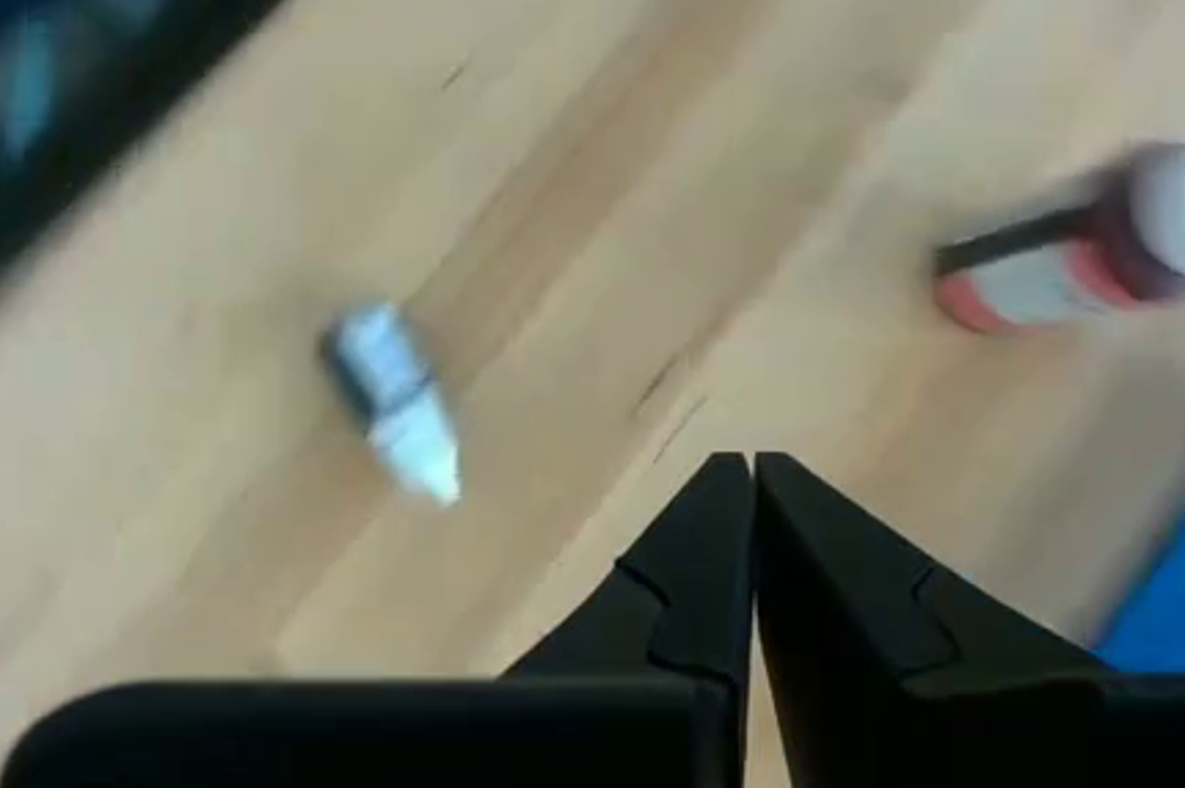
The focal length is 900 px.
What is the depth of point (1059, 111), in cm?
27.6
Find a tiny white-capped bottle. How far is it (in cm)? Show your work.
Position in the image: (387, 376)
Edge pixels: (367, 425), (436, 389)
Size in the image = sqrt((436 - 367)^2 + (425 - 389)^2) = 78 px
Actual size: about 1.8 cm
Distance from the camera = focal length * actual size / size in the image = 900 * 1.8 / 78 = 20.8 cm
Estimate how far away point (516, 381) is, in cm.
23.1
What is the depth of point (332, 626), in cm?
21.5
